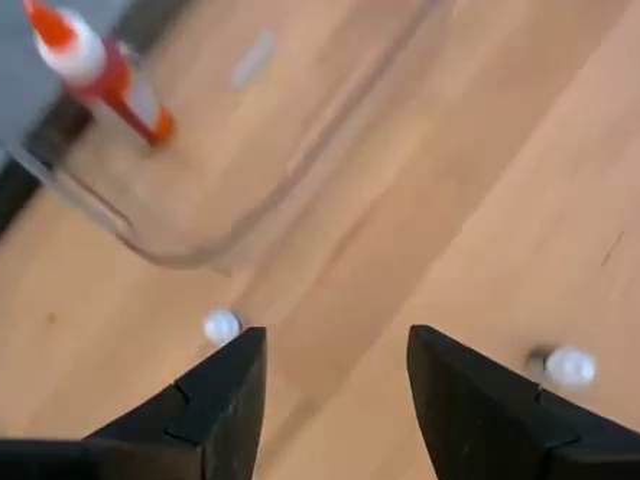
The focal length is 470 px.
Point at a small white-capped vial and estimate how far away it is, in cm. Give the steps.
Position in the image: (223, 326)
Opposite edges: (206, 335), (237, 314)
Span in pixels = √((237 - 206)² + (335 - 314)²) = 37 px
True span ≈ 2.3 cm
Distance = focal length × true span / span in pixels = 470 × 2.3 / 37 = 29.2 cm
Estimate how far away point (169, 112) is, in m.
0.32
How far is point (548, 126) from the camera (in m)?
0.29
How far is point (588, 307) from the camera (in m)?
0.27
